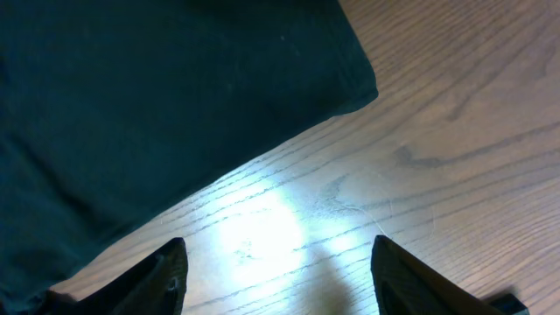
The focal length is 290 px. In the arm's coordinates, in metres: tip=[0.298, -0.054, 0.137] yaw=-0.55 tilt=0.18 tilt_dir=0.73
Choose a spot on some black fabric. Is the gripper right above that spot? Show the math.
Black fabric: at (158, 87)
Going straight down, the gripper lands at: (268, 152)
Error right in the picture ≈ -0.086 m
Error up in the picture ≈ 0.052 m
Picture right, in the arm's axes = (cos(yaw), sin(yaw)) = (cos(-0.55), sin(-0.55)) = (0.853, -0.523)
Picture up, in the arm's axes = (-sin(yaw), cos(yaw)) = (0.523, 0.853)
Move = error right × picture right + error up × picture up = -0.086 × (0.853, -0.523) + 0.052 × (0.523, 0.853) = (-0.046, 0.089) m
New position = tip + move = (0.298, -0.054) + (-0.046, 0.089) = (0.252, 0.035) m
Distance to move = √((-0.046)² + 0.089²) = 0.100 m
Lined up (within 0.02 m)? 0.100 ≥ 0.02, so no
